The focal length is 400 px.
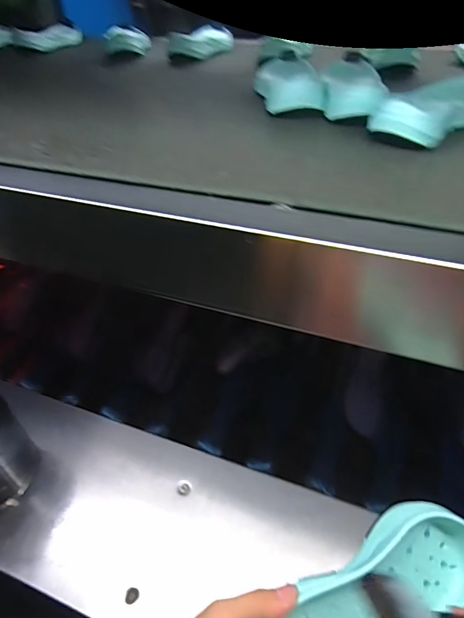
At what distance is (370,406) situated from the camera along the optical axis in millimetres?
693

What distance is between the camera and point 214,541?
535 mm

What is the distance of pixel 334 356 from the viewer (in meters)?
0.74

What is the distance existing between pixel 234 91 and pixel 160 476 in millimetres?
602

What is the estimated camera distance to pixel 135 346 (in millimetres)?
799

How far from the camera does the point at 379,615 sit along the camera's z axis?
0.28m

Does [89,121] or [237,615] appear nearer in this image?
[237,615]

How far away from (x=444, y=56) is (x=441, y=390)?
58.4cm

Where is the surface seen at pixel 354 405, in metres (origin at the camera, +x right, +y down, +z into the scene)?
(0.216, 0.169, 0.704)

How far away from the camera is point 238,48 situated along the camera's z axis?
85.3cm

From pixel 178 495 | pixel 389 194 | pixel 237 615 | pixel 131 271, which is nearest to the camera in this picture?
pixel 237 615

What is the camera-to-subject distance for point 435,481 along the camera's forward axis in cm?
66.0

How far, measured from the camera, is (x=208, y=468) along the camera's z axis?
0.61m

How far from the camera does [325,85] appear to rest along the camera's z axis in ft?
1.67

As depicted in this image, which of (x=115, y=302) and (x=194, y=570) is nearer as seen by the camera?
(x=194, y=570)

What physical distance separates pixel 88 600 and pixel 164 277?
0.44 metres

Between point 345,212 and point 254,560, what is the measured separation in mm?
446

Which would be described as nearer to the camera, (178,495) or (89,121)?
(89,121)

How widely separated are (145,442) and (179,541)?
0.17 metres

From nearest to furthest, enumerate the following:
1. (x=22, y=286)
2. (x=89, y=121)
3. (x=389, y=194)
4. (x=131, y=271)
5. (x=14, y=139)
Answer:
(x=389, y=194) → (x=14, y=139) → (x=89, y=121) → (x=131, y=271) → (x=22, y=286)

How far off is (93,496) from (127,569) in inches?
4.53

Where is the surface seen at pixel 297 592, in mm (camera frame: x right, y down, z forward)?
(44, 189, 267)

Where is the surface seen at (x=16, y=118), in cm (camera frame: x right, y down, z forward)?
(-27.9, -24.8, 52.0)
